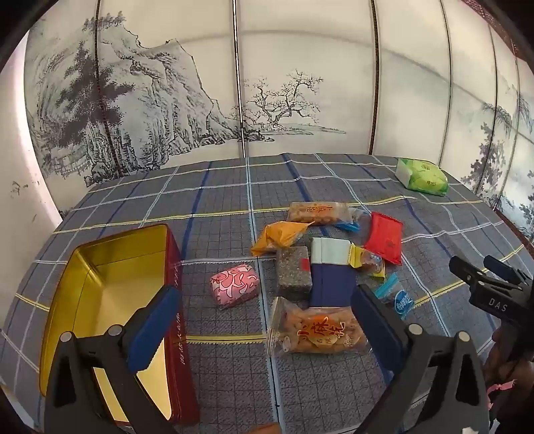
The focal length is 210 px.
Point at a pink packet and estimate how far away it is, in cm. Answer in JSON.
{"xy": [234, 285], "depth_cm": 20.2}
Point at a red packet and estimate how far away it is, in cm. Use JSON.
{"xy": [386, 229], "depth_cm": 27.8}
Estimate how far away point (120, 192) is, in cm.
46.3
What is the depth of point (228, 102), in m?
0.580
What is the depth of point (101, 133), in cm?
51.3
